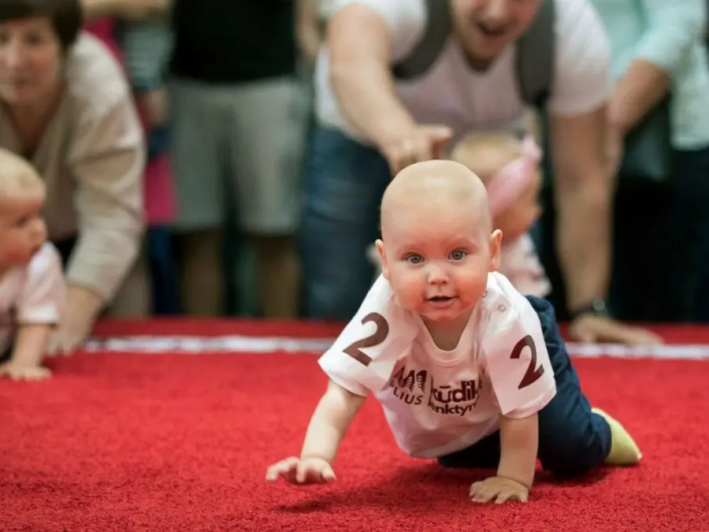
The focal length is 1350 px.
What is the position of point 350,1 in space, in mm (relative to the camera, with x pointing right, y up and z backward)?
(-8, 577, -2947)

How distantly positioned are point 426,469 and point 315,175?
5.07 feet

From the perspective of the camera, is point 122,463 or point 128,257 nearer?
point 122,463

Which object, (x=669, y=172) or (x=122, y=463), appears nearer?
(x=122, y=463)

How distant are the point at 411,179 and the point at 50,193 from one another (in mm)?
1900

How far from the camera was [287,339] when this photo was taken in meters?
3.39

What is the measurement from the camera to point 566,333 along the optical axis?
3438mm

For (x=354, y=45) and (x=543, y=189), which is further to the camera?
(x=543, y=189)

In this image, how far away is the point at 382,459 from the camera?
2008 millimetres

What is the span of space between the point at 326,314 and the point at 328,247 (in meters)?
0.22

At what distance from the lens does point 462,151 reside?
286 cm

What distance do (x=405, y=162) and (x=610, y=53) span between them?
57.5 inches

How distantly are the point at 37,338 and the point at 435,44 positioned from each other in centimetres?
106

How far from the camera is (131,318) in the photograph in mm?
3796

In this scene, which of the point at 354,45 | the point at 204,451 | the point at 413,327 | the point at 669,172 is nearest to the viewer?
the point at 413,327

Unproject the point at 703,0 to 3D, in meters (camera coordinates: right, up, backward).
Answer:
(0.94, 0.71, -3.62)

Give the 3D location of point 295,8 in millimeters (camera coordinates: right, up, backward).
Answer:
(-169, 742, -3886)

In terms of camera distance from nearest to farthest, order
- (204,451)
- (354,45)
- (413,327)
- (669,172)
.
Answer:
(413,327) < (204,451) < (354,45) < (669,172)

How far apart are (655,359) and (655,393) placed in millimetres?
476

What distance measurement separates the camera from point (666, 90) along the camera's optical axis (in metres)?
3.57

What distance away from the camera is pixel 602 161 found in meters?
3.28

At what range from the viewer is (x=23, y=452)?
1997 millimetres

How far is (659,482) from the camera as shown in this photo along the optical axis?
1.85 m
